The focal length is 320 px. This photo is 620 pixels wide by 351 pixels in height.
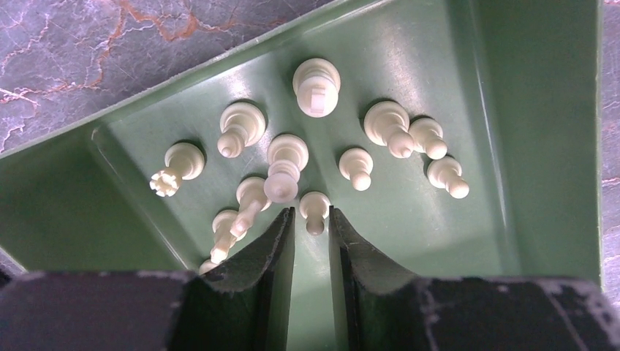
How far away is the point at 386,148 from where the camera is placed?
14.9 centimetres

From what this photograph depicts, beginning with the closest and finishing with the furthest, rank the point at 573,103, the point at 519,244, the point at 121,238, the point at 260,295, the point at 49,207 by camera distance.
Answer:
1. the point at 260,295
2. the point at 573,103
3. the point at 49,207
4. the point at 121,238
5. the point at 519,244

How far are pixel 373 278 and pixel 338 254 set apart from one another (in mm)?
20

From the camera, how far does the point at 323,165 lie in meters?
0.153

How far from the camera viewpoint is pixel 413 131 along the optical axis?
14.1 cm

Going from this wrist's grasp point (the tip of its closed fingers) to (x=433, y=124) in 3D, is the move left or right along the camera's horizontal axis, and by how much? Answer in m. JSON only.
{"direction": "right", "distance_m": 0.054}

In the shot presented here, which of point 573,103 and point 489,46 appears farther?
point 489,46

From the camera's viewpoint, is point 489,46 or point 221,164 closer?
point 489,46

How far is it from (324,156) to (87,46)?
111mm

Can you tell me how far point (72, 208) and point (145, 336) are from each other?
127mm

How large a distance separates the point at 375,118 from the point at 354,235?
0.178 ft

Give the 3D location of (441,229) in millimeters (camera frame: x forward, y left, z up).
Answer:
(170, -68, -29)

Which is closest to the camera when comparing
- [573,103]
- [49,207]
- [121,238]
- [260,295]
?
[260,295]

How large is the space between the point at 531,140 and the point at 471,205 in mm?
53

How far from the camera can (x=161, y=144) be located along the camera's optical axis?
147 millimetres

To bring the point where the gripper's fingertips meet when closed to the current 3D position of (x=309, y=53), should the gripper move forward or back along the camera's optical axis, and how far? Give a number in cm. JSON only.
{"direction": "back", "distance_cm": 1.9}

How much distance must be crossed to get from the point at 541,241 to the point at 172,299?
0.534 feet

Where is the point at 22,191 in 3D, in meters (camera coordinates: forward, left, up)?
(0.111, 0.104, -0.006)

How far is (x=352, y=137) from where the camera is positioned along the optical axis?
0.147m

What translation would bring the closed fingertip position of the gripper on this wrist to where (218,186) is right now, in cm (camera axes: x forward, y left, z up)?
(0.8, 4.6, 1.3)

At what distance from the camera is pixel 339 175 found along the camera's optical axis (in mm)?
155

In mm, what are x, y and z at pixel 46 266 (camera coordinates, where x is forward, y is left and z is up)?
(109, 94, -32)

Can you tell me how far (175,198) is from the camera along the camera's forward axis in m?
0.160

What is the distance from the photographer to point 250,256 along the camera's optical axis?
89mm

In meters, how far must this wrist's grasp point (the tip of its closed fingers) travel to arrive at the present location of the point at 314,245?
0.031

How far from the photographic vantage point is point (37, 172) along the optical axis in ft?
0.384
